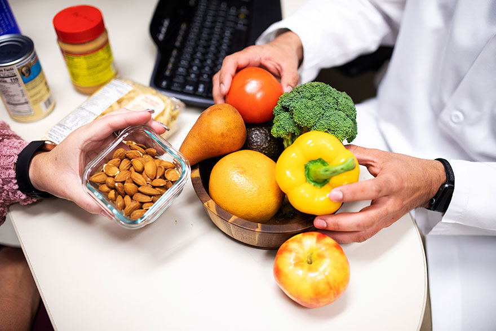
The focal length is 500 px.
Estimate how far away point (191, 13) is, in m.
0.936
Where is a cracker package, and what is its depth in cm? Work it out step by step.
Position in the image: (117, 101)
Endpoints: (48, 130), (180, 101)
Apparent size = √((180 − 48)² + (130 − 101)²) = 135 px
Real size ≈ 20.8 cm
Distance from the camera = focal length × real size / apparent size = 500 × 20.8 / 135 = 77.0 cm
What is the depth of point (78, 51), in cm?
76.6
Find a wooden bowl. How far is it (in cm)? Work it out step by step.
Position in the image: (246, 226)
Endpoints: (191, 180), (288, 238)
Apparent size = √((288 − 191)² + (238 − 180)²) = 113 px
Real size ≈ 13.9 cm
Distance from the camera = focal length × real size / apparent size = 500 × 13.9 / 113 = 61.5 cm
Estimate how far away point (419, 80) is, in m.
0.838
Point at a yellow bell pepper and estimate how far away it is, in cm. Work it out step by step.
Position in the image: (315, 171)
Endpoints: (295, 207), (335, 137)
Apparent size = √((335 − 295)² + (207 − 137)²) = 81 px
Real size ≈ 9.9 cm
Distance from the camera = focal length × real size / apparent size = 500 × 9.9 / 81 = 61.1 cm
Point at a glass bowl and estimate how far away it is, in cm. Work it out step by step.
Position in the image: (162, 154)
Endpoints: (97, 202), (175, 149)
Apparent size = √((175 − 97)² + (202 − 149)²) = 94 px
Real size ≈ 11.5 cm
Distance from the camera = focal length × real size / apparent size = 500 × 11.5 / 94 = 61.2 cm
